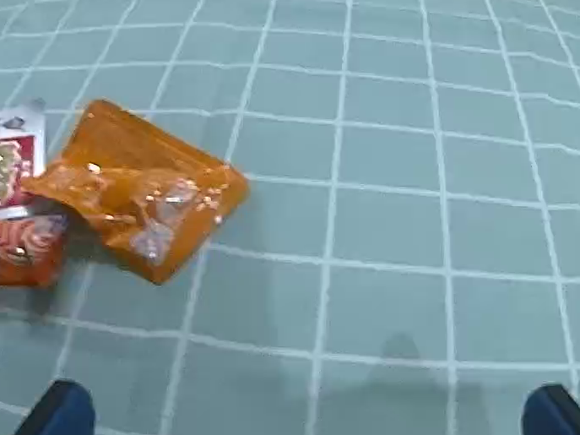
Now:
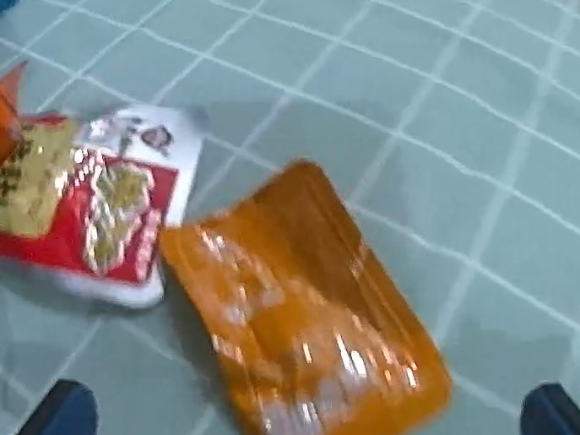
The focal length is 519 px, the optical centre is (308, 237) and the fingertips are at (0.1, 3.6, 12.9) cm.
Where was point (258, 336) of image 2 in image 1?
[107, 206]
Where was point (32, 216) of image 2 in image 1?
out of view
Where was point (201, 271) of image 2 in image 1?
[57, 191]
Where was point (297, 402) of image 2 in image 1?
[149, 225]
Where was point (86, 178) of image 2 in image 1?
out of view
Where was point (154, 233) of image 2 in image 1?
[28, 172]
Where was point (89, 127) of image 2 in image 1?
out of view
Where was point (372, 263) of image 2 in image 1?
[167, 137]
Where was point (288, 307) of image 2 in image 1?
[119, 183]
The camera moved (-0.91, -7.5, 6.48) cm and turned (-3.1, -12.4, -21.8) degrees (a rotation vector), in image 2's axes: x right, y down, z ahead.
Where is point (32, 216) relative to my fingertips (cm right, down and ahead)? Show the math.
In image 1: out of view, so can't triangulate
Depth by eye ≈ 15.0 cm
Right of the camera ≈ -8.9 cm
Down from the camera ≈ -0.7 cm
Offset = (right, down, depth) - fingertips = (-8.9, -0.7, 15.0) - (0.1, 3.6, 12.9) = (-9.0, -4.3, 2.1) cm
Between the fingers? no
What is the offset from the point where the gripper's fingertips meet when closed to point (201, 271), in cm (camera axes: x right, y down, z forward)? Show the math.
In image 1: (57, 191)
Lens distortion: too large to triangulate
Depth by eye ≈ 14.8 cm
Right of the camera = (x - centre x) · depth / focal length = (201 - 308) · 14.8 / 519 = -3.1 cm
Down from the camera = (y - centre y) · depth / focal length = (271 - 237) · 14.8 / 519 = 1.0 cm
Offset = (right, down, depth) - fingertips = (-3.1, 1.0, 14.8) - (0.1, 3.6, 12.9) = (-3.2, -2.6, 1.9) cm
Between the fingers? no
